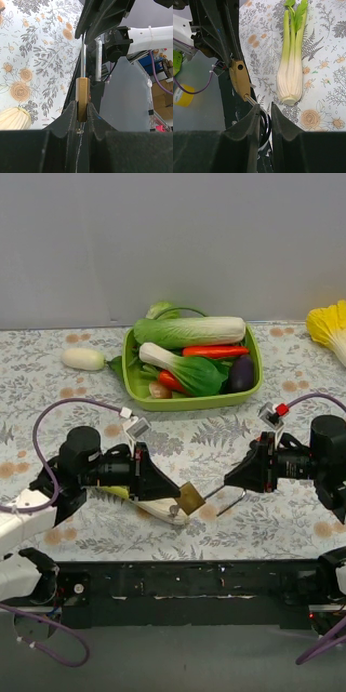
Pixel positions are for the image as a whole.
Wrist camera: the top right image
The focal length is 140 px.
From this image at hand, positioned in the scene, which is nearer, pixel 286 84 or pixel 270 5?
pixel 286 84

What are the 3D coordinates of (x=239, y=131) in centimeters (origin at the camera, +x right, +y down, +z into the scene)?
(-1.1, 2.4, 7.7)

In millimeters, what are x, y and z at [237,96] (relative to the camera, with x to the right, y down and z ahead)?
(-67, 32, 450)

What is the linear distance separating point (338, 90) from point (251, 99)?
0.603 ft

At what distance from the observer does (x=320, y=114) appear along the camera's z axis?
0.28 metres

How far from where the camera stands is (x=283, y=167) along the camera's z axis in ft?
0.20

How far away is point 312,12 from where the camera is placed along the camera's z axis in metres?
0.39

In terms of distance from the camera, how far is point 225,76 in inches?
21.04

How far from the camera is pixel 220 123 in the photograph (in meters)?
0.46

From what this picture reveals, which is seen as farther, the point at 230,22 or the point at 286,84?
the point at 286,84

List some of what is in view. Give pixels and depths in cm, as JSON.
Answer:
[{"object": "pale celery-like toy vegetable", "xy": [291, 68], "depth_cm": 31.8}, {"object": "brass padlock", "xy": [239, 77], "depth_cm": 19.6}]

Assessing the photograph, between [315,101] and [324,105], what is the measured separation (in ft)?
0.07

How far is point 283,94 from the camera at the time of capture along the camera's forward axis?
11.62 inches

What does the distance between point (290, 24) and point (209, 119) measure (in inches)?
15.85

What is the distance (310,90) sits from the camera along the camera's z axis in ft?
1.01

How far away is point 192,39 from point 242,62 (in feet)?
1.03

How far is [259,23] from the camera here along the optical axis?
1.726 ft

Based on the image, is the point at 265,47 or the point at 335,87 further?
the point at 265,47
